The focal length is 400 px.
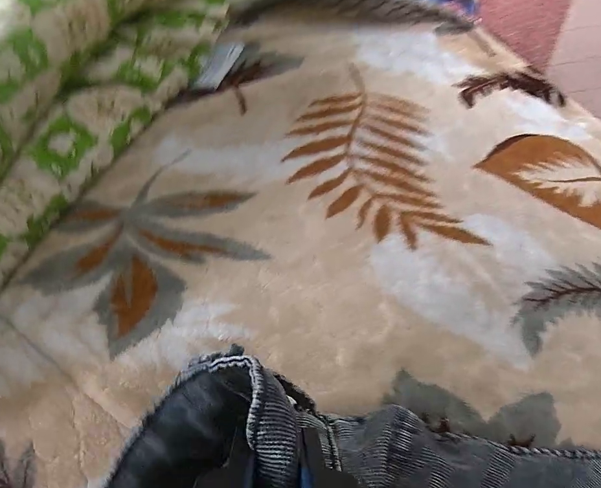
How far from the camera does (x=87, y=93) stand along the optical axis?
24.9 centimetres

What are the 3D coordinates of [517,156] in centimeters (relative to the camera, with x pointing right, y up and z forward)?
(18.8, 8.6, 30.6)

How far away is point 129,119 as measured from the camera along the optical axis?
0.899ft

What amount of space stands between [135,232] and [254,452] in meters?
0.192

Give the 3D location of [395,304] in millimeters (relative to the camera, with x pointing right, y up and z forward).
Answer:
(56, -34, 227)

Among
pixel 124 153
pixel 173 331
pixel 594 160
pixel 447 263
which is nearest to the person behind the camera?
pixel 173 331

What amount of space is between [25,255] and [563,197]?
1.374 feet

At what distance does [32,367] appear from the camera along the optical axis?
190 mm

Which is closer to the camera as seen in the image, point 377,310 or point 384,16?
point 377,310

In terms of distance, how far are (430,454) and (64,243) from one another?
0.845 ft

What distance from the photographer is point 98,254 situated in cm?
23.6

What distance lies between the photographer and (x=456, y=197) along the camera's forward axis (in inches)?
10.80

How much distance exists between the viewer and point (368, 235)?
251 mm

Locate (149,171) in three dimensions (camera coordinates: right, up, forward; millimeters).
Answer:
(-107, 56, 273)

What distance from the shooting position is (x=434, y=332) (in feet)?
0.719

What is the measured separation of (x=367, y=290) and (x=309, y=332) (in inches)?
1.72

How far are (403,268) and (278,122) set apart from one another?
0.484 feet

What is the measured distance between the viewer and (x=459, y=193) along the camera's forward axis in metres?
0.276

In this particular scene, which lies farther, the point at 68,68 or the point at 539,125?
the point at 539,125

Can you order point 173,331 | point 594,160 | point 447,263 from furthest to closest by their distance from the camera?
1. point 594,160
2. point 447,263
3. point 173,331

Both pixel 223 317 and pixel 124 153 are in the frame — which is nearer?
pixel 223 317

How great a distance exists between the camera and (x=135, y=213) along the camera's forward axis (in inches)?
9.97

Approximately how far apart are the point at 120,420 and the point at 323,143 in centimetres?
23.0
